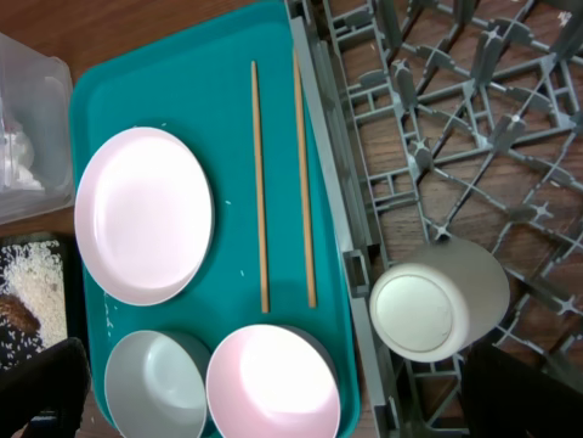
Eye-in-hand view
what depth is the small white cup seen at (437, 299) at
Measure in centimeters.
I'd estimate 21.5 centimeters.
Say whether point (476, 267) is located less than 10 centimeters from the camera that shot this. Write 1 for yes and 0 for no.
0
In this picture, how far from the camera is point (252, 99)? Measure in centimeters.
The depth is 38.3 centimeters.
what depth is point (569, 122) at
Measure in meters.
0.280 meters, roughly.
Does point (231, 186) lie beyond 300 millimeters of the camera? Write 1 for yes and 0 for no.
1
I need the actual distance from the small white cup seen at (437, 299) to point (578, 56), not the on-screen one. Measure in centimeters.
Looks like 20.6 centimeters.
